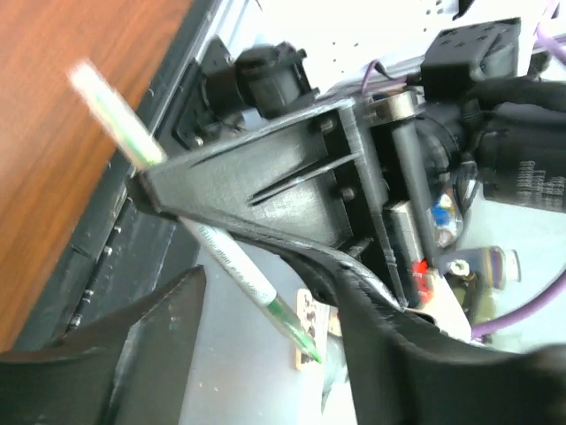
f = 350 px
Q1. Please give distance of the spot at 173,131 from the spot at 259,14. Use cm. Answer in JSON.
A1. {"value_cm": 38.3}

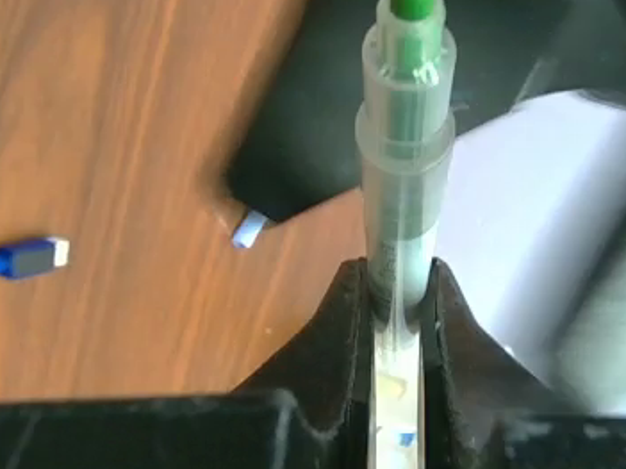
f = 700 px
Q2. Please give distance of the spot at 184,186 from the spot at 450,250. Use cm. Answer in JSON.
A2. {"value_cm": 42.8}

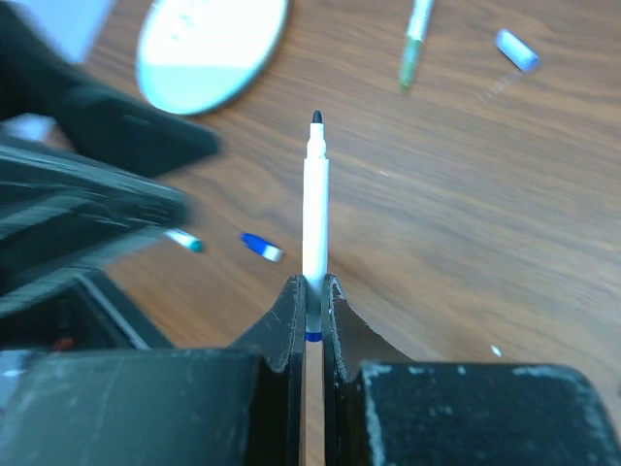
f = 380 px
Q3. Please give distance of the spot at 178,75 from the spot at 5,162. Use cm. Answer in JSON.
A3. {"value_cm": 37.5}

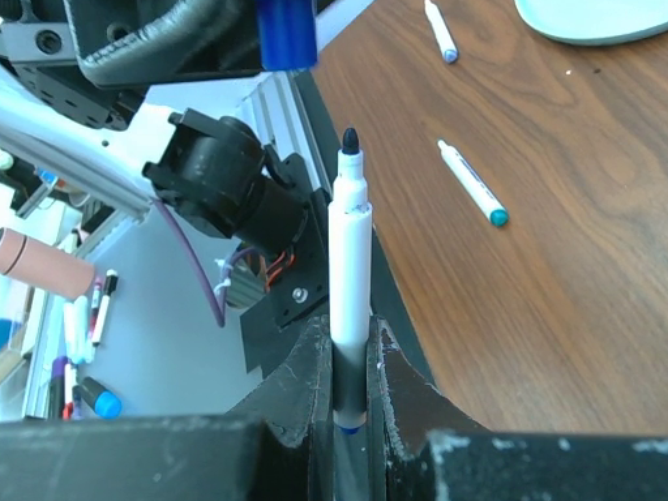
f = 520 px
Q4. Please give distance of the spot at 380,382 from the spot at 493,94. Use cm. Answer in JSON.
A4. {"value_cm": 38.3}

